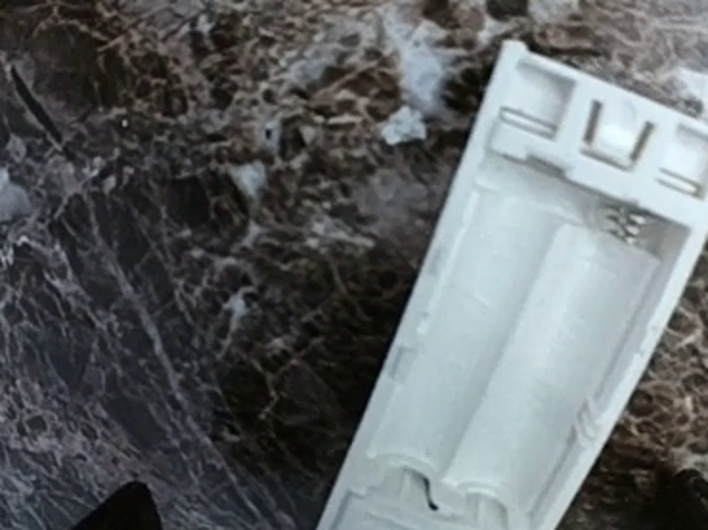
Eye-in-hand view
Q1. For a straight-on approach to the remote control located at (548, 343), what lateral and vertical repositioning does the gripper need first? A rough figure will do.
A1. 16 mm to the right and 36 mm up

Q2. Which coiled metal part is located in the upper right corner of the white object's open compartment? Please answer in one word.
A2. Spring

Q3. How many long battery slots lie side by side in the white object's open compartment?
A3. Two slots

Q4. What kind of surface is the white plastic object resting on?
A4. A dark, marble-patterned surface

